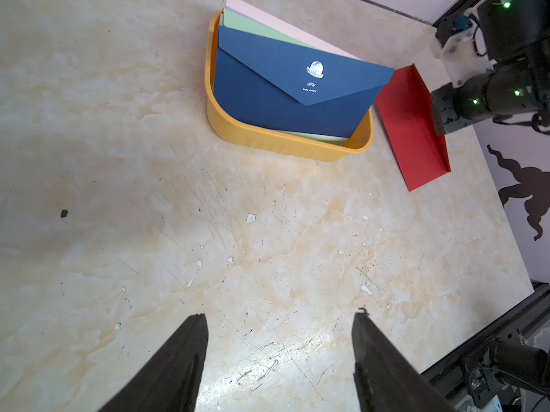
Q1. Is my end effector aligned on the storage box near <281, 143> inside 0.03m?
[A] No [B] Yes
A1. B

Q2. Is my end effector aligned on the navy envelope near <284, 96> inside 0.027m?
[A] No [B] Yes
A2. A

Q3. Compute the distance along the gripper's forward axis from the finger tips to the storage box near <281, 143>.
[A] 0.06m [B] 0.11m [C] 0.23m
A3. C

Q4. What is the forward (approach-axis) distance from the jaw tips to the navy envelope near <284, 96>?
[A] 0.17m [B] 0.34m [C] 0.49m [D] 0.24m
A4. D

